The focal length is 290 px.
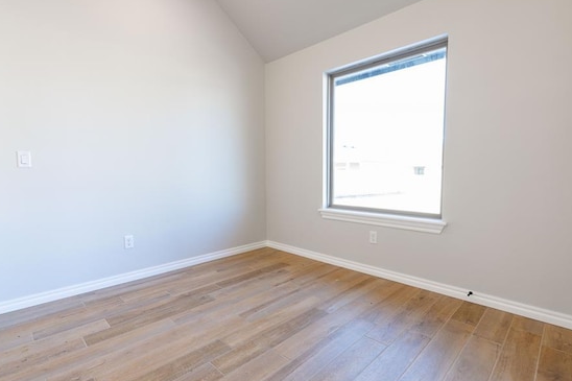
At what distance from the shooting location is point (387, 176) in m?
2.93

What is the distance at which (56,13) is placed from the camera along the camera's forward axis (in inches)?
84.5

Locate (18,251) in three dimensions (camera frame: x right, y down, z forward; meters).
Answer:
(-1.99, 0.45, 2.04)

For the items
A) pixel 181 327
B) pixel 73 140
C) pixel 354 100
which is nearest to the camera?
pixel 181 327

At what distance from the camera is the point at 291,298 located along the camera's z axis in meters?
2.28

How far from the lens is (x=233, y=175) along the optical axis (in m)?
3.43

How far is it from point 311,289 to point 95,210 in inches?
77.1

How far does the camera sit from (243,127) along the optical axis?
352 cm

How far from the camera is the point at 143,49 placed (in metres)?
2.63

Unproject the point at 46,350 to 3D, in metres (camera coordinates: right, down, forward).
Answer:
(-1.38, 0.92, 1.58)

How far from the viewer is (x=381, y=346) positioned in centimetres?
169

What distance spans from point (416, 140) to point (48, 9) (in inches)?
124

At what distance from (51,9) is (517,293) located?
3962 mm

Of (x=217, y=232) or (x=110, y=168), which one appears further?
(x=217, y=232)

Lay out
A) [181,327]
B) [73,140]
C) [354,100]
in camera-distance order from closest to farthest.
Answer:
[181,327], [73,140], [354,100]

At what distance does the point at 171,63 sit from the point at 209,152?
3.14 feet

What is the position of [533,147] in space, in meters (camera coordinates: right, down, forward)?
(1.61, -0.28, 2.00)

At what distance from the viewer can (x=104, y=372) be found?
141cm

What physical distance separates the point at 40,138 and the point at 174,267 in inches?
63.0

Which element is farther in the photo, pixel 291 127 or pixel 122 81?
pixel 291 127

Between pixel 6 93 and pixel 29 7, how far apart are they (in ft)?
2.14

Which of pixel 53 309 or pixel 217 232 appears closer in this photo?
pixel 53 309

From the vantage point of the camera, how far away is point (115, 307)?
6.86 feet
